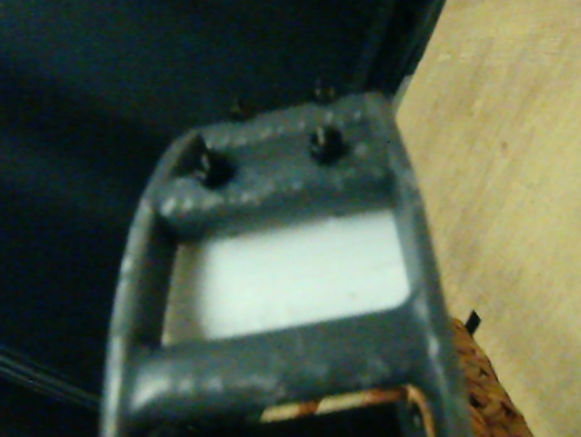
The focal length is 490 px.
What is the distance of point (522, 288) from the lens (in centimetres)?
30.3

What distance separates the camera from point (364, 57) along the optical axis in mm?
741

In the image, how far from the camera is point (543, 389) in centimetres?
25.7

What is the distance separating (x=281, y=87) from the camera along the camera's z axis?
2.393 ft

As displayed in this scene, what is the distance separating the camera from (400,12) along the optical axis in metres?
0.738

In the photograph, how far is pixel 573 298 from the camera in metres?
0.256

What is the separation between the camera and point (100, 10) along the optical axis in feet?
2.156

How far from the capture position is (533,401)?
0.861 feet

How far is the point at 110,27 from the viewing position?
663mm
